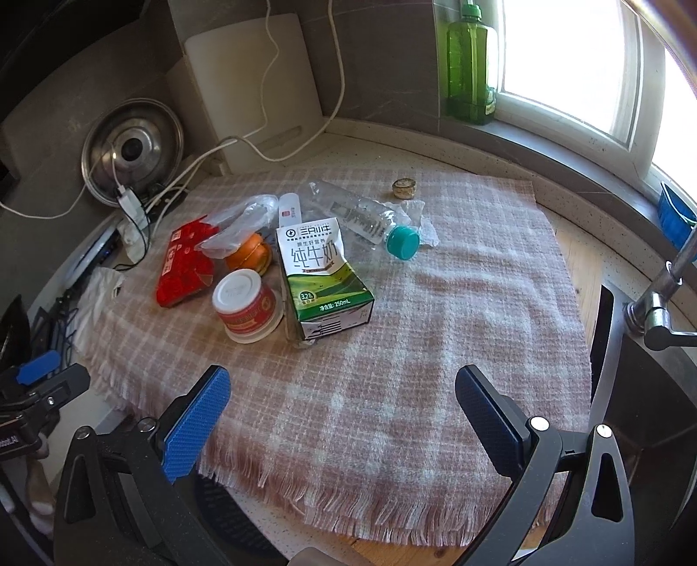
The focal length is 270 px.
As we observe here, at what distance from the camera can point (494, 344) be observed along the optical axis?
0.204m

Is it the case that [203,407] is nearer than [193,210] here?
Yes

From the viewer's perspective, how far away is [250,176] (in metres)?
0.491

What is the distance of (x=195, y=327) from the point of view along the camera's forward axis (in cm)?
28.2

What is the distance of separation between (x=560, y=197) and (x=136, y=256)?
75.8cm

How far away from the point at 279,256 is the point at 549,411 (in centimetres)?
27.6

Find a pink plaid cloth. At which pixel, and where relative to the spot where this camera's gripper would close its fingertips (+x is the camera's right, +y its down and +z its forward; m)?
(436,331), offset (0.079, -0.001, 0.093)

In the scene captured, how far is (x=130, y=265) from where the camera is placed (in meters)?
0.396

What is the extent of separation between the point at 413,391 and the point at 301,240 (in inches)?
6.52

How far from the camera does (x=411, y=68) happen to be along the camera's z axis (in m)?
0.354

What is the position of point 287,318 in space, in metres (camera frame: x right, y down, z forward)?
(-0.054, 0.027, 0.251)

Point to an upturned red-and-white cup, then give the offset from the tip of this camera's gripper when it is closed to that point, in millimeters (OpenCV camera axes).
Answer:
(246, 305), offset (-90, -23, 104)

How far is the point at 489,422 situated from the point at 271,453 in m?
0.172

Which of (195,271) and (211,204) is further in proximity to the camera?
(211,204)

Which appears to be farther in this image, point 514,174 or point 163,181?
point 163,181

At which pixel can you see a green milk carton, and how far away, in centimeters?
(320, 279), 22.5 centimeters

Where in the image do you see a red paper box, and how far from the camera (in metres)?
[185, 268], 0.286 metres

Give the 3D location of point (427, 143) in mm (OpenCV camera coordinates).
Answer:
(161, -282, 447)

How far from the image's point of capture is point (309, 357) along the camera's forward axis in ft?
0.754

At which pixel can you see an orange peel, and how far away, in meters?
(249, 257), 0.289 meters

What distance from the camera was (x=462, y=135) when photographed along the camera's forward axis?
0.392 m

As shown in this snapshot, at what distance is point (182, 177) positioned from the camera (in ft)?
2.006

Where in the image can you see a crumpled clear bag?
(238,229)
